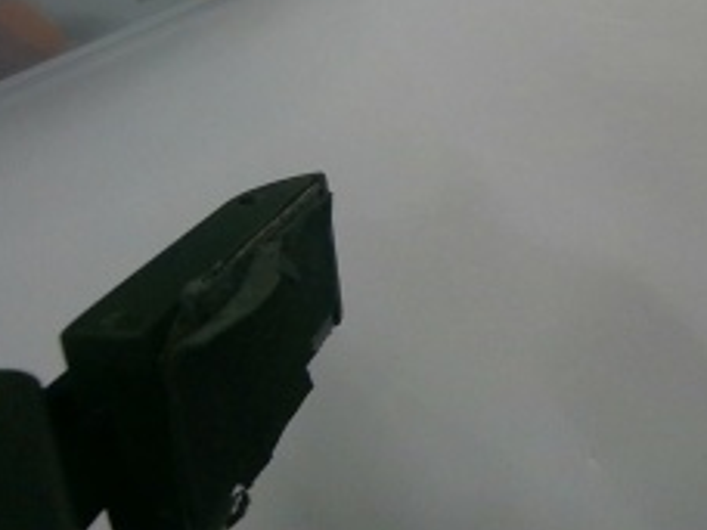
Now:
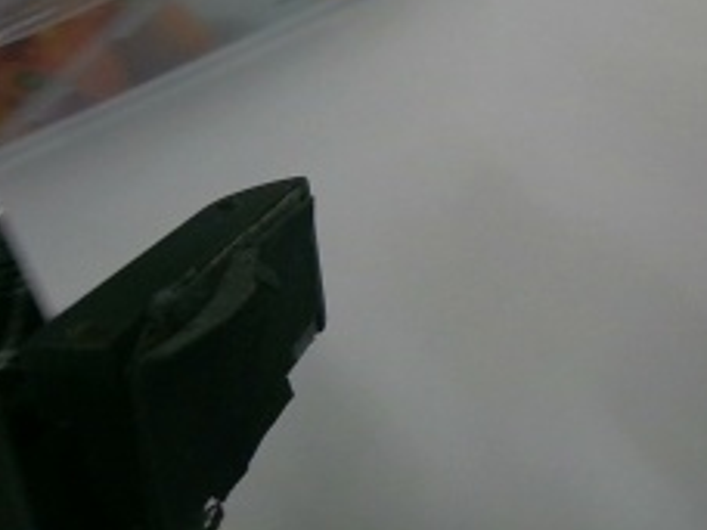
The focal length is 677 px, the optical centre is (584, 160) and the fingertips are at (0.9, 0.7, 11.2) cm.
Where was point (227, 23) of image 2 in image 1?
[82, 20]
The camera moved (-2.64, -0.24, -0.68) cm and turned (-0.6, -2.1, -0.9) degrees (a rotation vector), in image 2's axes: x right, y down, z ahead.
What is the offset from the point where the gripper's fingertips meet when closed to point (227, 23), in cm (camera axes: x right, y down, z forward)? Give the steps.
Match in image 1: (82, 20)
Lens distortion: small
Corrected for the turn = (82, 20) rotated by (0.6, 2.1, 0.9) degrees = (121, 9)
Disparity in x = 121 - 227 = -106 px
Pixels from centre = 121 - 584 = -463 px
Depth = (focal length * move right - pixels from centre * move ahead) / disparity = (677 * (-2.64) - (-463) * (-0.68)) / (-106) = (-1787.28 - 314.84) / (-106) = -2102.12 / (-106) = 19.8 cm
Right of the camera = (x - centre x) * depth / focal length = (227 - 584) * 19.8 / 677 = -10.4 cm
Down from the camera = (y - centre y) * depth / focal length = (23 - 160) * 19.8 / 677 = -4.0 cm
From the fingertips = (right, down, depth) - fingertips = (-10.4, -4.0, 19.8) - (0.9, 0.7, 11.2) = (-11.3, -4.7, 8.6) cm
Between the fingers? no
